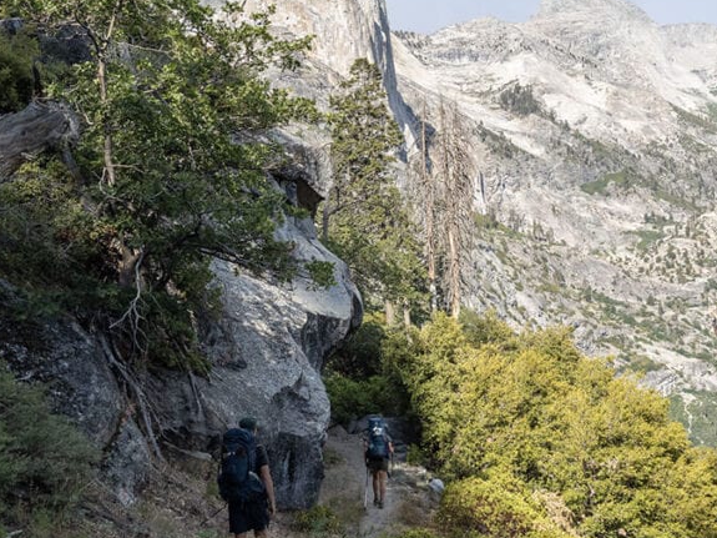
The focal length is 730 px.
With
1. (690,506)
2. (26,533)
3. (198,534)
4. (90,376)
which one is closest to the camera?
(26,533)

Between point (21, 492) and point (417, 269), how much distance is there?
2733cm

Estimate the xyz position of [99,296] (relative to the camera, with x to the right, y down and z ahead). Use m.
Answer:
(-3.43, 0.36, 9.65)

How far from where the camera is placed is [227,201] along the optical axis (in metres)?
9.73

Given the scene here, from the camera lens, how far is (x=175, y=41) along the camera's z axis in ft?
34.4

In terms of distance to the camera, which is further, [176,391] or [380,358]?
[380,358]

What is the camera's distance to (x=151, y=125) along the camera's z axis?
968cm

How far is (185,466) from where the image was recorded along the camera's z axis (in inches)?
416

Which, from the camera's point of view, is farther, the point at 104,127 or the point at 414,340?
the point at 414,340

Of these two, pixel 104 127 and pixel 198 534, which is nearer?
pixel 198 534

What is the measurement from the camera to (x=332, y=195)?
31.2 metres

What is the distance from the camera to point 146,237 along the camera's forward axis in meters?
9.62

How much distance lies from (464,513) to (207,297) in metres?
5.92

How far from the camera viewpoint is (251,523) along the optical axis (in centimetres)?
797

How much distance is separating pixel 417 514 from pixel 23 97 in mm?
11069

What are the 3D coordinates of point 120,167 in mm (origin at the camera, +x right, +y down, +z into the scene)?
(-3484, -1484, 10613)

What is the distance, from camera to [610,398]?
1860 cm

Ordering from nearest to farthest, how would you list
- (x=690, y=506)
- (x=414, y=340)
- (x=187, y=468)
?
(x=187, y=468)
(x=690, y=506)
(x=414, y=340)

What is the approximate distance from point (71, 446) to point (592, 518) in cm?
1213

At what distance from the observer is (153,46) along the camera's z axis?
12433 mm

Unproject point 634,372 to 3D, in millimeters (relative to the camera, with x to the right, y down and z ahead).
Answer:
(8084, 3024, 21266)

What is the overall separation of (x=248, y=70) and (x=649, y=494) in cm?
1178

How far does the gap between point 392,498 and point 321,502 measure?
2.28m
